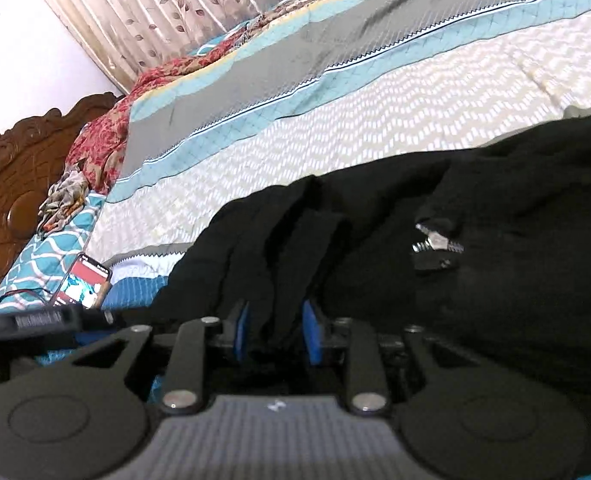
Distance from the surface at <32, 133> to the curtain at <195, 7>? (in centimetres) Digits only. 90.3
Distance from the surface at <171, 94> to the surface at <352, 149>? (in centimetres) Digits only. 76.7
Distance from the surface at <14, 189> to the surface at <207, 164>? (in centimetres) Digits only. 96.5
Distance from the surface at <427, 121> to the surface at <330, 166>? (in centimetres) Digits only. 11.8
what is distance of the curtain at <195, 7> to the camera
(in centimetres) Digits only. 105.0
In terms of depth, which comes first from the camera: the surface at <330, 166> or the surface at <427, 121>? surface at <427, 121>
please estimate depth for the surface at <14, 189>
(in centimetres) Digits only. 88.3
